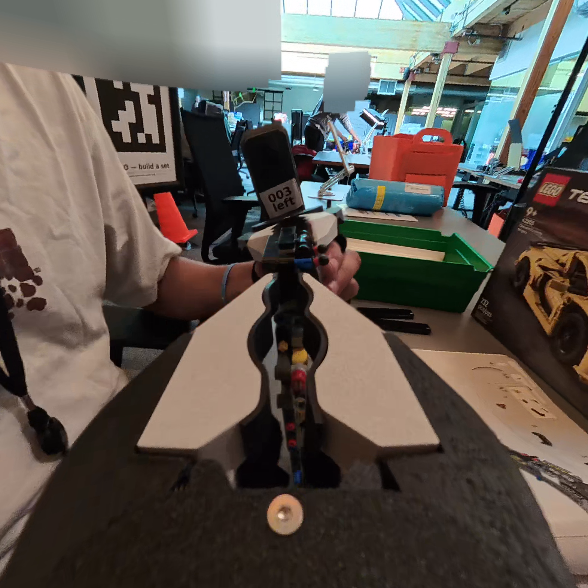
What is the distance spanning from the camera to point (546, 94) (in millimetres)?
5022

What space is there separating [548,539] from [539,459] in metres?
0.33

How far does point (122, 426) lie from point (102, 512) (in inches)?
0.70

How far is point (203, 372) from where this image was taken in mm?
80

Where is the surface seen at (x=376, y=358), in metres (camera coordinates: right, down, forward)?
(0.023, 0.019, 0.085)

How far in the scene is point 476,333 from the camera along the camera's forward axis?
52.7cm

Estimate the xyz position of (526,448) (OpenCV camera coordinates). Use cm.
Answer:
(23.6, 15.8, 30.2)

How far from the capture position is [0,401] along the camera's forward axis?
230 millimetres

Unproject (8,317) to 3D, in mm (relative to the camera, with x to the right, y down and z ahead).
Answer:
(-216, 19, 225)

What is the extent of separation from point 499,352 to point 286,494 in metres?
0.55

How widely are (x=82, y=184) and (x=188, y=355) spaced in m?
0.31

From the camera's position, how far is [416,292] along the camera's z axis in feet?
1.88

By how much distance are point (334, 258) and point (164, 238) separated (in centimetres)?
32.2

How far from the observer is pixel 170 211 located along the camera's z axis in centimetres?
254.9

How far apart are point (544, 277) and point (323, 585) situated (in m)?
0.54

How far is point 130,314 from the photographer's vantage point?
0.52 meters

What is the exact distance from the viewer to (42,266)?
0.26 m

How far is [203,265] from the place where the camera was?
0.48 meters
